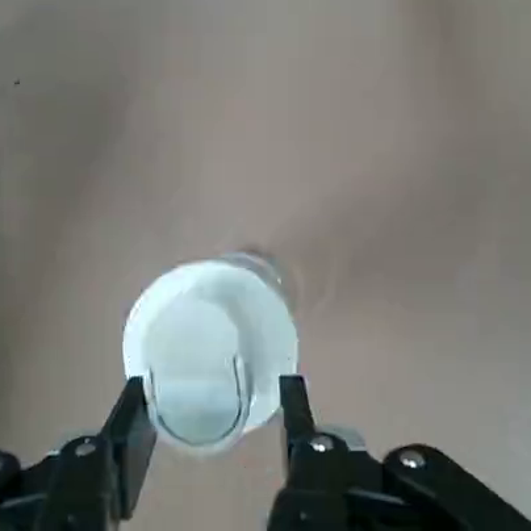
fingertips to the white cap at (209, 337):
2 centimeters.
